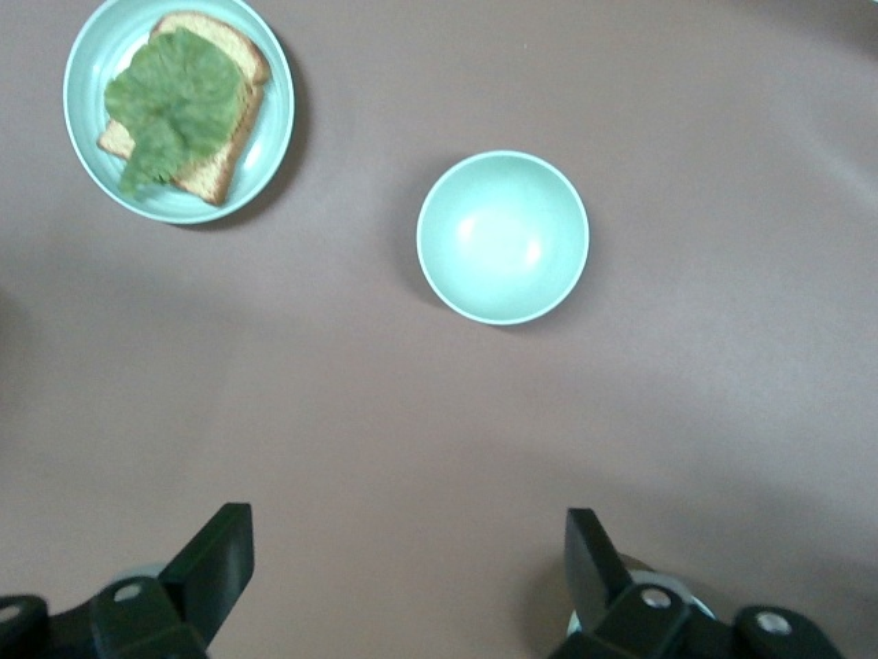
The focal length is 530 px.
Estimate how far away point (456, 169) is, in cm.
41.5
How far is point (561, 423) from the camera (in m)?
0.486
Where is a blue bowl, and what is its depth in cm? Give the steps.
Pixel: (504, 220)
Opposite edges: (503, 151), (503, 324)
Size in the image = 324 - 151 = 173 px
Real size ≈ 13.6 cm
Depth = focal length * real size / size in the image = 530 * 13.6 / 173 = 41.7 cm
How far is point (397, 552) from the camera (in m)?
0.504
